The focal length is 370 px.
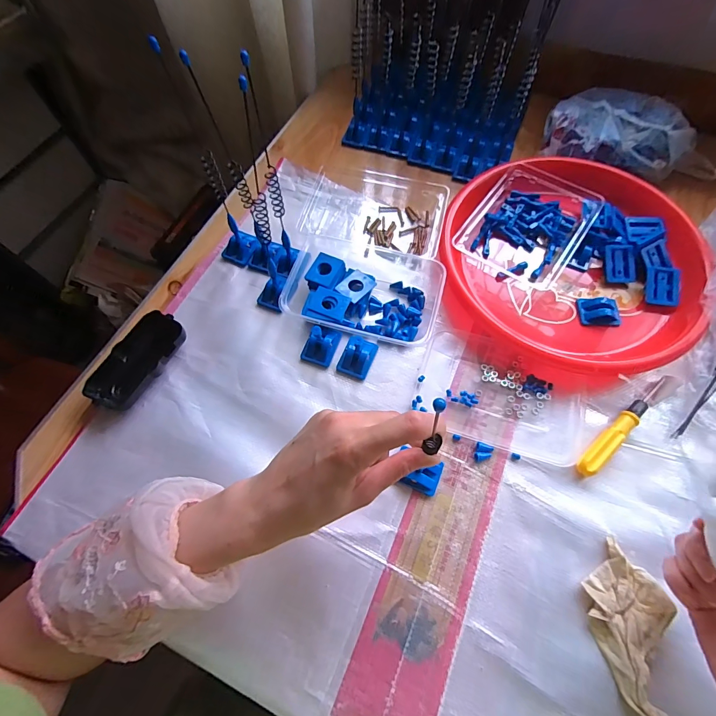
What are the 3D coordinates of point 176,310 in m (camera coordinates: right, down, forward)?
(-0.211, -0.055, 0.435)

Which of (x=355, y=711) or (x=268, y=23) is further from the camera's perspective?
(x=268, y=23)

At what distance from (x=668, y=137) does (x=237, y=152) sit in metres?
0.781

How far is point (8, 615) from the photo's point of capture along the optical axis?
274mm

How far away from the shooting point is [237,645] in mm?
301

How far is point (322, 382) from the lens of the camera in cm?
40.3

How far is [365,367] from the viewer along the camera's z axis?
1.317 ft

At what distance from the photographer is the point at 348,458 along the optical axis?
0.759ft

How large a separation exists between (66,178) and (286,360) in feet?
3.181

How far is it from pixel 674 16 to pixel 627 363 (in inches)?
20.96

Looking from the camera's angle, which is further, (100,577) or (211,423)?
(211,423)

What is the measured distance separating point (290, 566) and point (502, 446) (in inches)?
8.90

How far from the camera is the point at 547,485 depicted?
0.357 meters

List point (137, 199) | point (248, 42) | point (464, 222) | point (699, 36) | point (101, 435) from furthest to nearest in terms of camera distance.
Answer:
point (137, 199)
point (248, 42)
point (699, 36)
point (464, 222)
point (101, 435)

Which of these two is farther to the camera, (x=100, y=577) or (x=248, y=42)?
(x=248, y=42)

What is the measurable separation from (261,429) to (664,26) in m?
0.791

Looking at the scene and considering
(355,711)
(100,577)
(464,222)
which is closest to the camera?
(100,577)

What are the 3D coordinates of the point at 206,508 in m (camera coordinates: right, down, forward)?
(-0.110, 0.109, 0.271)

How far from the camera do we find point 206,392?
0.396 m

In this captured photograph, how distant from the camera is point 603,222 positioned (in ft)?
1.537

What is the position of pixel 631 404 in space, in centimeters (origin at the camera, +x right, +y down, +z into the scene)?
(28.6, 4.8, 39.0)

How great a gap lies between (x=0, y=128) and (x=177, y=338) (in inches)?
32.59

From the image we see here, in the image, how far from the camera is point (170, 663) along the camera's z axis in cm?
35.3
